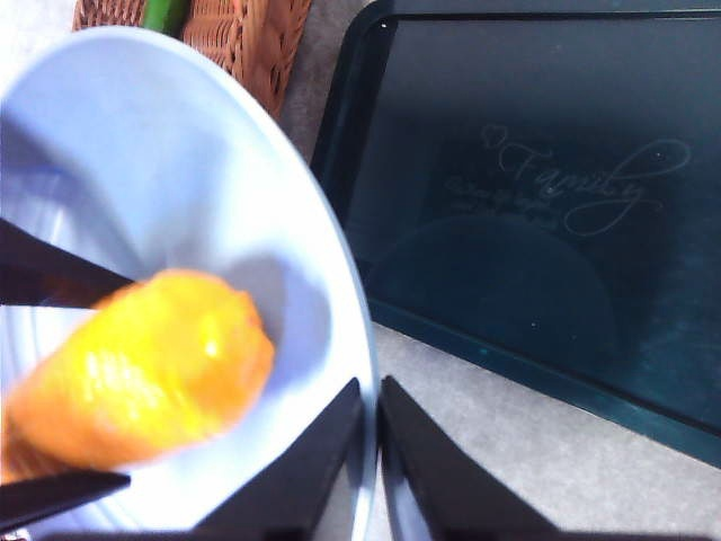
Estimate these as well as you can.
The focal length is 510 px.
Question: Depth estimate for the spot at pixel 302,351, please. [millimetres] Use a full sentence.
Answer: Looking through the camera, the spot at pixel 302,351 is about 138 mm away.

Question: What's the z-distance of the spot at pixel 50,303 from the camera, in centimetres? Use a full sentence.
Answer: The camera is separated from the spot at pixel 50,303 by 15.2 cm.

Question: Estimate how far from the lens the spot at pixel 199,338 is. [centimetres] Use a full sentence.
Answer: Relative to the camera, the spot at pixel 199,338 sits at a depth of 13.0 cm.

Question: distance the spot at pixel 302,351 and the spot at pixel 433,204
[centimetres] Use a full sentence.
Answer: The 3D distance between the spot at pixel 302,351 and the spot at pixel 433,204 comes to 13.1 cm.

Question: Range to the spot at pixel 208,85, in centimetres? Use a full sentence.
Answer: The camera is separated from the spot at pixel 208,85 by 12.6 cm.

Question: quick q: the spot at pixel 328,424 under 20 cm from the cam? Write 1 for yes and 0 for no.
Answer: 1

